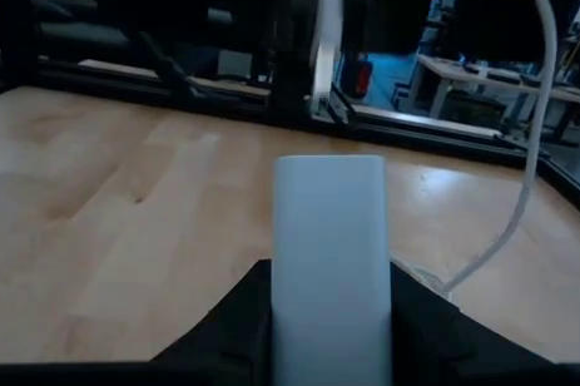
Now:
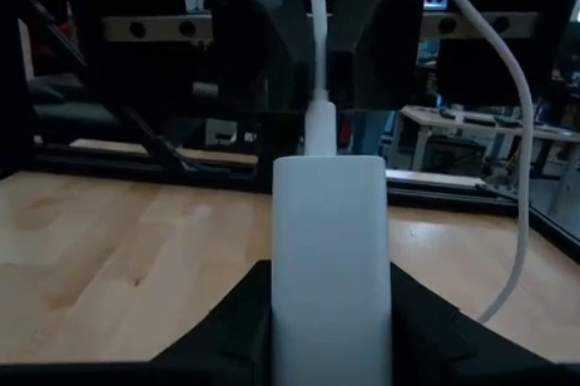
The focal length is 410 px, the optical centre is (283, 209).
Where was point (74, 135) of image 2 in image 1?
[82, 56]
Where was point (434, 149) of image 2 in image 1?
[452, 105]
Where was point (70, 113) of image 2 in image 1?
[77, 33]
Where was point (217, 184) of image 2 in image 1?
[226, 114]
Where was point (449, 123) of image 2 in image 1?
[471, 77]
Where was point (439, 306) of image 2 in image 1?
on the gripper
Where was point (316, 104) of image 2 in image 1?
moved
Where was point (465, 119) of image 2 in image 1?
[488, 75]
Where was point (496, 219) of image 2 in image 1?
[512, 171]
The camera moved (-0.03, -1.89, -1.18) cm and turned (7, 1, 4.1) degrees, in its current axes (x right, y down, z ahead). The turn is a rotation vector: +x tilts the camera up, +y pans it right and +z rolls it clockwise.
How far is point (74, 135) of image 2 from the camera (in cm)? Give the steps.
In image 1: (82, 56)
Lens distortion: small
Without the rotation = (82, 56) rotated by (-7, -1, -4.1) degrees = (72, 124)
Shift in y = 124 - 135 = -11 px
Pixels from centre = 124 - 209 = -85 px
Depth = (focal length * move down - pixels from centre * move ahead) / shift = (410 * (-1.89) - (-85) * (-1.18)) / (-11) = (-774.9 - 100.3) / (-11) = -875.2 / (-11) = 79.6 cm
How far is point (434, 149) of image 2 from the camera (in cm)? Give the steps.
In image 1: (452, 105)
Lens distortion: small
Without the rotation = (452, 105) rotated by (-7, -1, -4.1) degrees = (434, 146)
Shift in y = 146 - 149 = -3 px, too small to triangulate
Depth by eye ~ 269.1 cm
